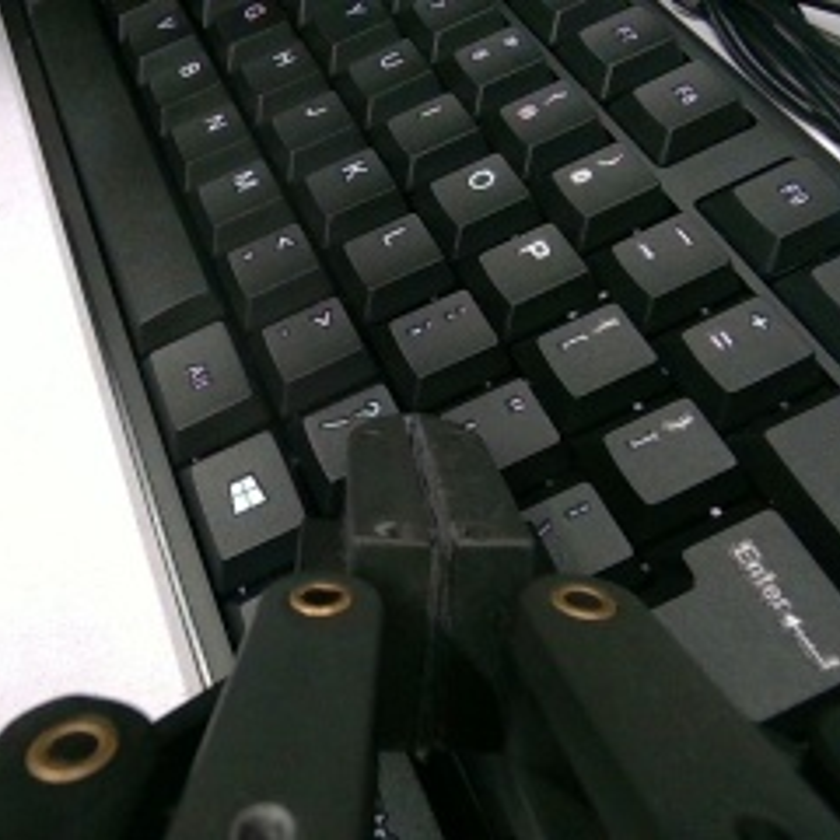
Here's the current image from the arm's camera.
**Question:** I'd like to know the width of the key at pixel (502, 264). Answer in cm.
**Answer:** 1.7

**Question:** Quick check: how far is the key at pixel (502, 264) from the Enter key at pixel (799, 593) in cm?
**Answer:** 6.5

**Question:** What's the range from the camera to the Enter key at pixel (799, 593) in cm?
**Answer:** 9.5

